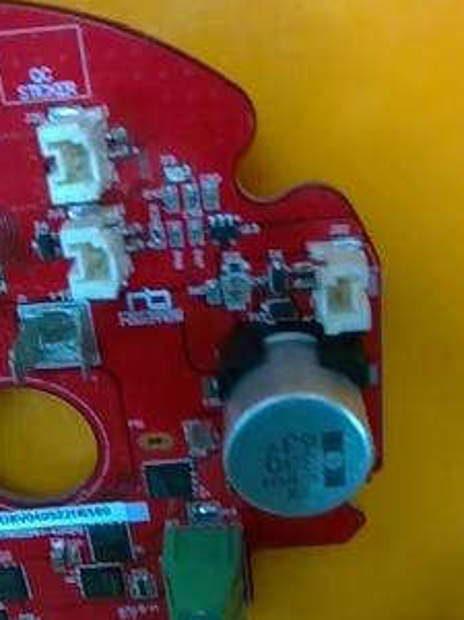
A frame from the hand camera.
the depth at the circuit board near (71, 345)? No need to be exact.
10 cm
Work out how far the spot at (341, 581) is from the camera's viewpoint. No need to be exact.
12 cm
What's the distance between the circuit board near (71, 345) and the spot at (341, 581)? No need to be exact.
5 cm
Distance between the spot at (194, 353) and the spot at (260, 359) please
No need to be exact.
1 cm
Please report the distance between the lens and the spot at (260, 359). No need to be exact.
9 cm
